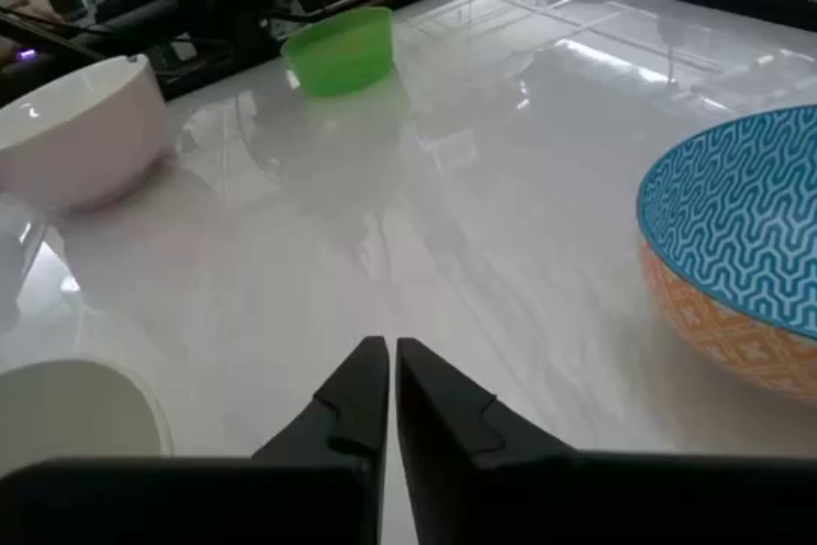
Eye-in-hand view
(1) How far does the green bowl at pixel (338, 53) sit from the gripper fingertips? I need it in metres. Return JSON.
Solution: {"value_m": 0.42}
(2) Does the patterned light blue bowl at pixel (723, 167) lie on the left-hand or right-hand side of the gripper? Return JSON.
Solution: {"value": "right"}
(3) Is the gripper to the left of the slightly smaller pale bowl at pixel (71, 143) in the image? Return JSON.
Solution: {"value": false}
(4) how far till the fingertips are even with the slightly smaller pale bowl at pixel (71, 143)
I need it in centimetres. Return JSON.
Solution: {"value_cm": 30}
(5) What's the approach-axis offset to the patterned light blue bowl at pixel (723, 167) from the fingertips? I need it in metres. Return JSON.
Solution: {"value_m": 0.10}
